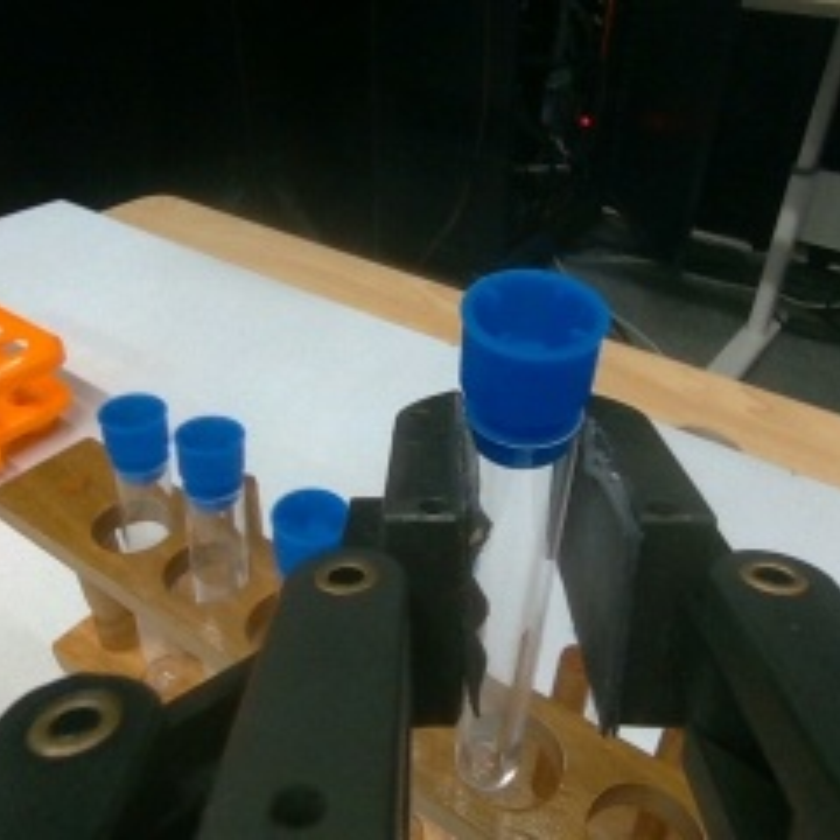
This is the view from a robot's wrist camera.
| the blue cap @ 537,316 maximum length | 1.9 cm |
